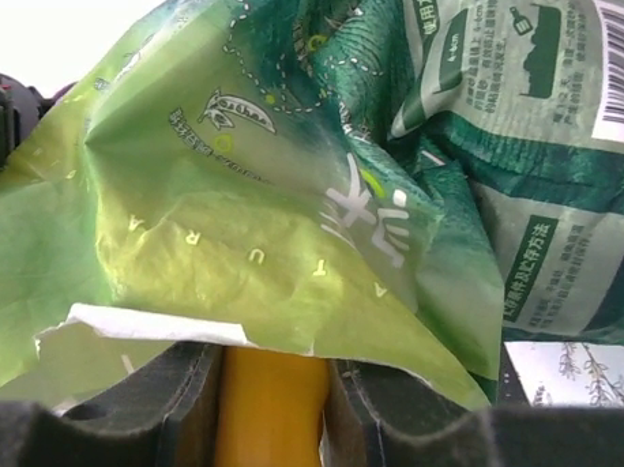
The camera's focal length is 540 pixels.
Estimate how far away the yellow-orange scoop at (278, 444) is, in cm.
9.6
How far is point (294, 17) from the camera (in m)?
0.143
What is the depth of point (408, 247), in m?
0.129
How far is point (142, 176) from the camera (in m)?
0.125
